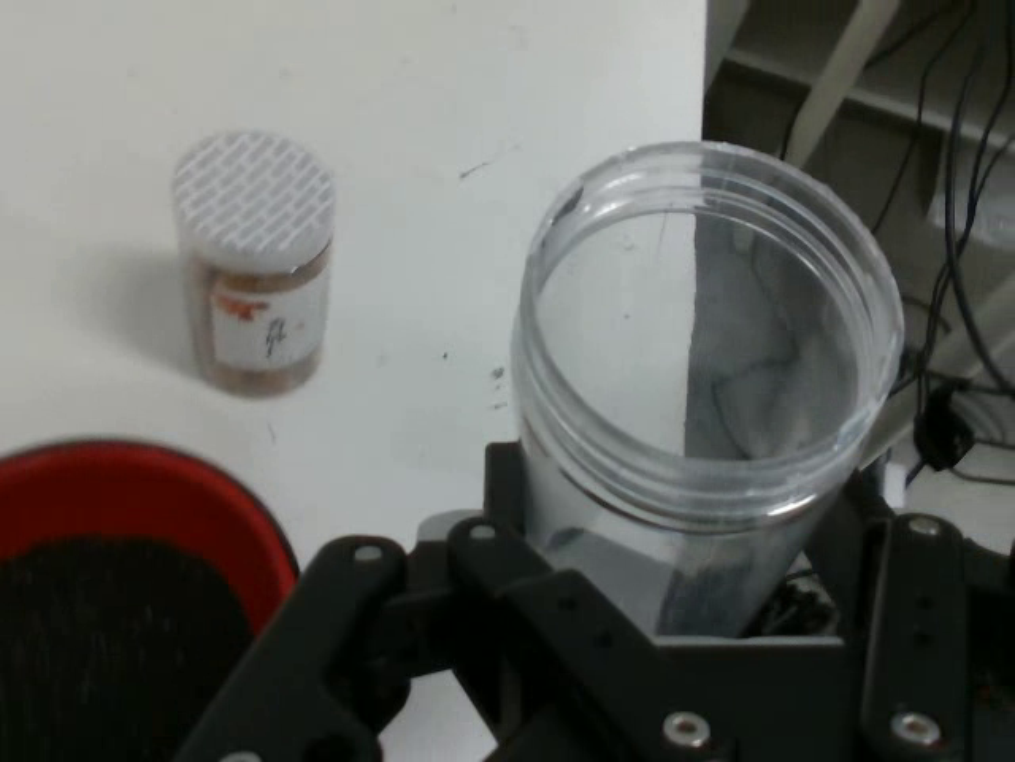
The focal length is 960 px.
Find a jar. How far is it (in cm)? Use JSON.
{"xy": [251, 194], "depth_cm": 38.6}
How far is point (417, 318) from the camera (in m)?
0.52
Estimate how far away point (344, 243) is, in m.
0.53
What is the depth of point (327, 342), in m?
0.50
